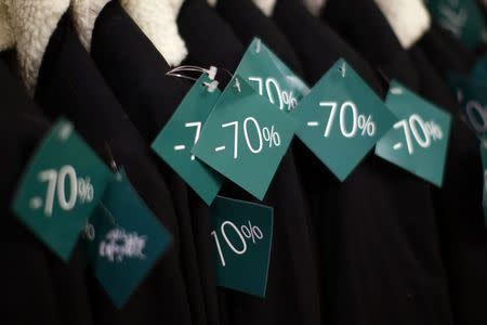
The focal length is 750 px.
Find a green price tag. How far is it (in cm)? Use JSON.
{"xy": [61, 189], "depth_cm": 45.7}
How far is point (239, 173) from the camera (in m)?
0.542
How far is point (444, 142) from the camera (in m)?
0.657
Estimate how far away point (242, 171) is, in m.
0.543
